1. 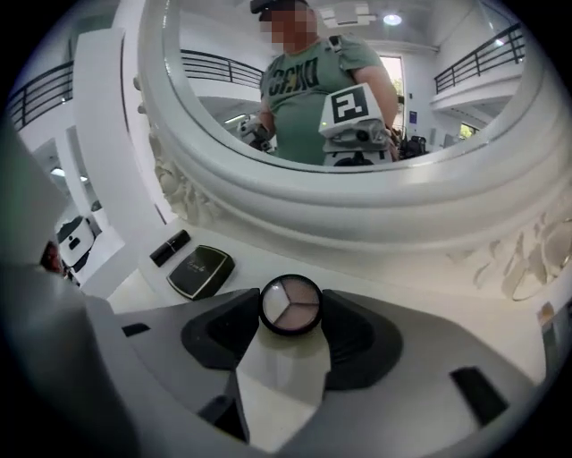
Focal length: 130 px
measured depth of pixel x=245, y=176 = 0.107 meters
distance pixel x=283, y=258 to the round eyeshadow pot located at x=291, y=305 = 0.067 meters
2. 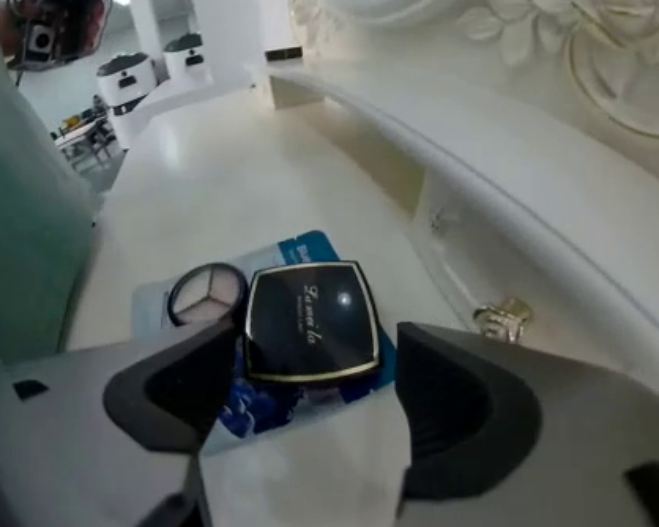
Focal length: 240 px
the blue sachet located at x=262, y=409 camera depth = 0.116 meters
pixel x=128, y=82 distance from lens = 1.245 meters
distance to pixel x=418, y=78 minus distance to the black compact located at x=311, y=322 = 0.059 meters
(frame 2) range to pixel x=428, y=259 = 0.158 meters
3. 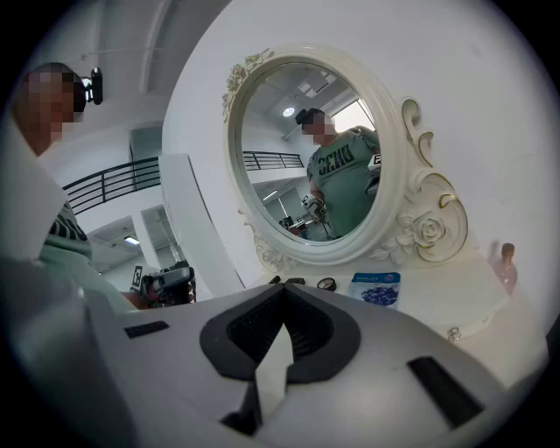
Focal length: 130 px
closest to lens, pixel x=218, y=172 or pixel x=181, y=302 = pixel x=181, y=302
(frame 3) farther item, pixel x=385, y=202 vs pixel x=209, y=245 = pixel x=209, y=245
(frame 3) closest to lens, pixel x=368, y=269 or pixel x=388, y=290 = pixel x=388, y=290
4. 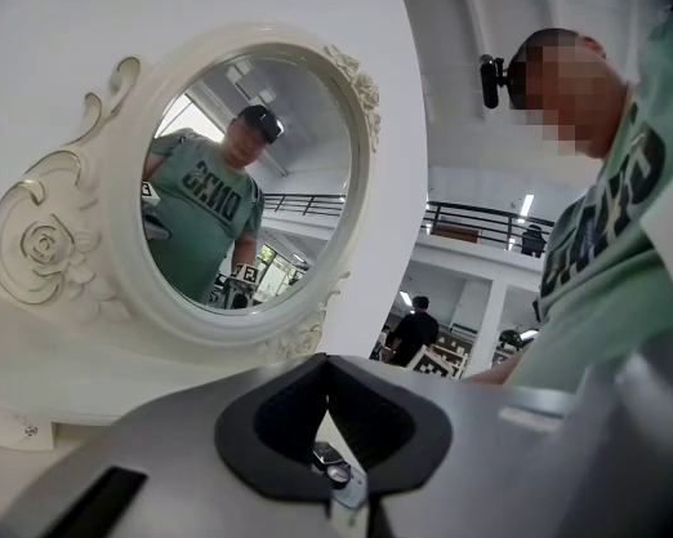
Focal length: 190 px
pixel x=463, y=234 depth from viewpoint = 3.201 meters
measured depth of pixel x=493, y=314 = 2.399 meters
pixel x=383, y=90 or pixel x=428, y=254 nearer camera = pixel x=383, y=90
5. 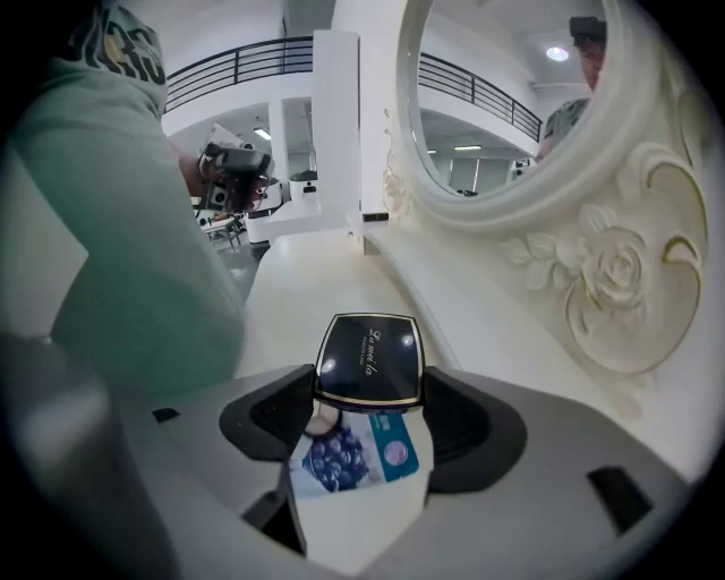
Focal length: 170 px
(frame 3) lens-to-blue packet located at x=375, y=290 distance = 0.234 meters
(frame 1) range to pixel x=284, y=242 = 0.146 meters
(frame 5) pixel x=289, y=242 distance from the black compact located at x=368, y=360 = 0.612 meters
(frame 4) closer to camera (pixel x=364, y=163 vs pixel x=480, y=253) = pixel x=364, y=163
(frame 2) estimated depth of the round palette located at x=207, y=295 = 0.136 meters
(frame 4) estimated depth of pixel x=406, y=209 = 0.983 meters
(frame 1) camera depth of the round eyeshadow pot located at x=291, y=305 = 0.100 meters
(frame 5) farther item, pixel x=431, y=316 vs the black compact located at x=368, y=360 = pixel x=431, y=316
